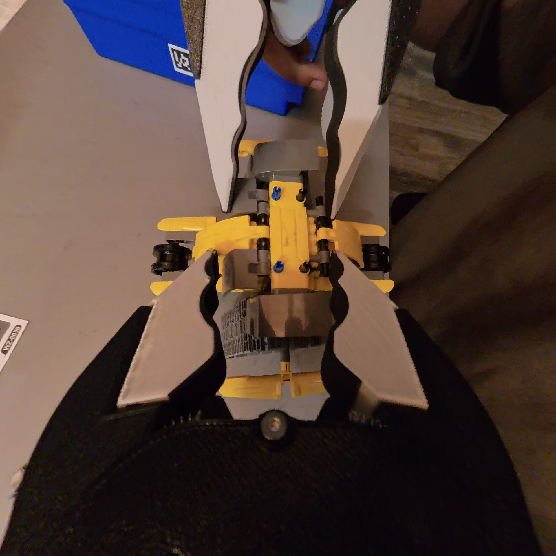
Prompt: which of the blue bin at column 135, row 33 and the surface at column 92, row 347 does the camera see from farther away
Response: the blue bin at column 135, row 33

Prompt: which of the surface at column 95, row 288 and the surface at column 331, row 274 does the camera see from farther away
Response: the surface at column 95, row 288

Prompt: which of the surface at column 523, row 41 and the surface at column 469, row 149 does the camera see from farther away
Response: the surface at column 469, row 149

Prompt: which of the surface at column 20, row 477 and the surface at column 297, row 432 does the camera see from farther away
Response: the surface at column 20, row 477

